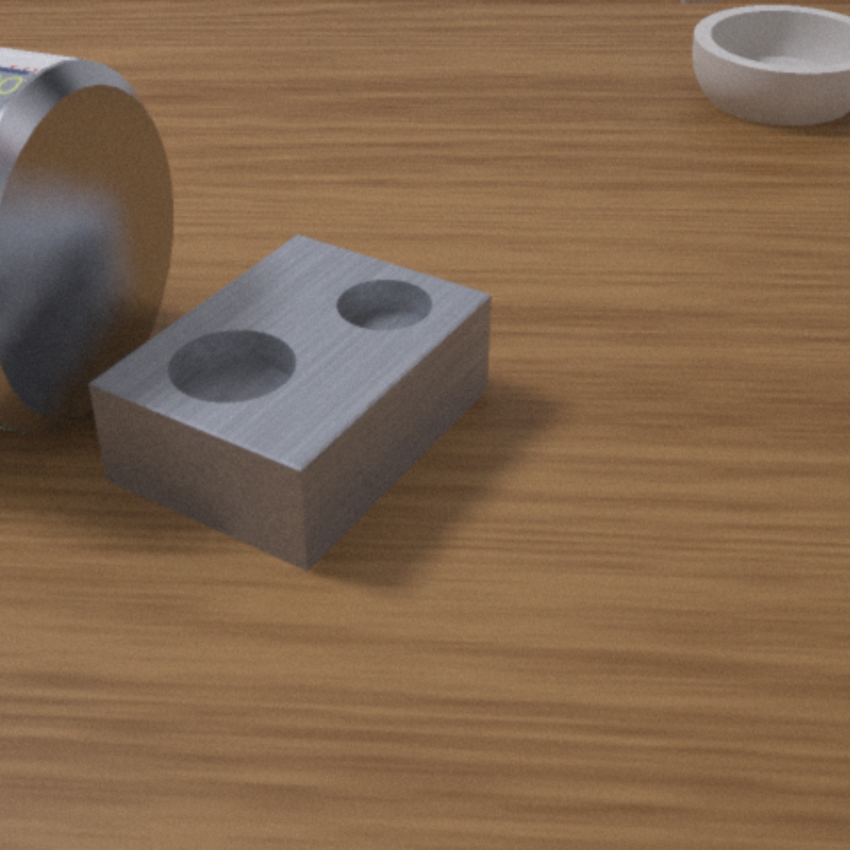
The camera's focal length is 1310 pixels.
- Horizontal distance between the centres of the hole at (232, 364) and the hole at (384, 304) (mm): 36
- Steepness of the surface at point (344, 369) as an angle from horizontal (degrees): 0
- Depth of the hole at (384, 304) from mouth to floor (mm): 7
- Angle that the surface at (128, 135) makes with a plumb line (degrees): 0
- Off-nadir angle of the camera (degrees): 53
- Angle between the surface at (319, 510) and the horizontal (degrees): 90
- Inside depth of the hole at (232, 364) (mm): 8
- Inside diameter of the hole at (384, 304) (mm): 19
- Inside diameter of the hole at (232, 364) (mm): 25
